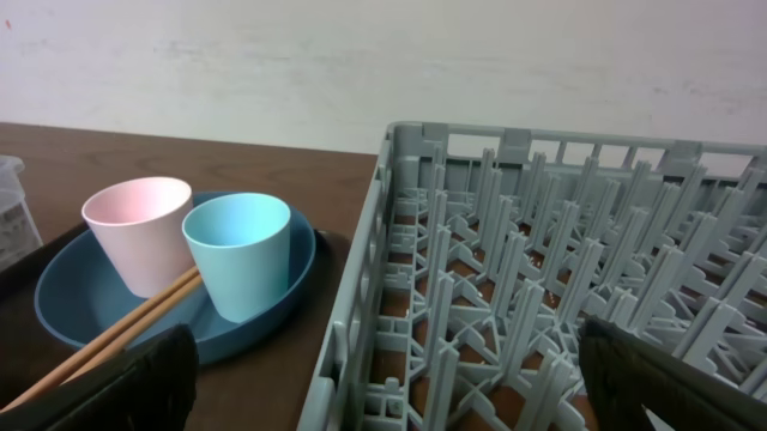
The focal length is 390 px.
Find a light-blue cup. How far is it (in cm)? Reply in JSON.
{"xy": [235, 228], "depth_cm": 31.4}
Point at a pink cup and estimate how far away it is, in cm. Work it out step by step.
Pixel: (148, 259)
Edges: (108, 255), (191, 202)
Size in pixels = sqrt((191 - 108)^2 + (255 - 202)^2) = 98 px
Real size: about 7.1 cm
Distance = focal length * real size / size in pixels = 390 * 7.1 / 98 = 28.3 cm
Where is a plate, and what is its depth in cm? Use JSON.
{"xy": [84, 297], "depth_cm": 30.4}
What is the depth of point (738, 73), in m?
0.484
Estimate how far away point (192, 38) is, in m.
0.568
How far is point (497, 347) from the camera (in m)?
0.286
